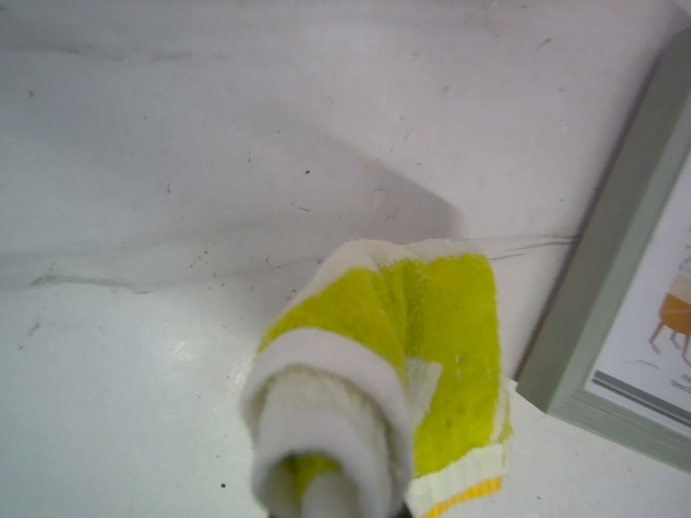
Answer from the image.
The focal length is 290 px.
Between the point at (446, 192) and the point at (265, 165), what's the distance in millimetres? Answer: 90mm
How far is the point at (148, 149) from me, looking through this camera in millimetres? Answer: 131mm
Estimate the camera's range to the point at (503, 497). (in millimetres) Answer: 166mm
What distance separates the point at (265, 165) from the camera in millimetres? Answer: 137mm
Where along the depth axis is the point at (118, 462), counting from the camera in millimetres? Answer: 141mm
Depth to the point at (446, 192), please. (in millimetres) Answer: 148mm
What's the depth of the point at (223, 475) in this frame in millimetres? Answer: 147mm
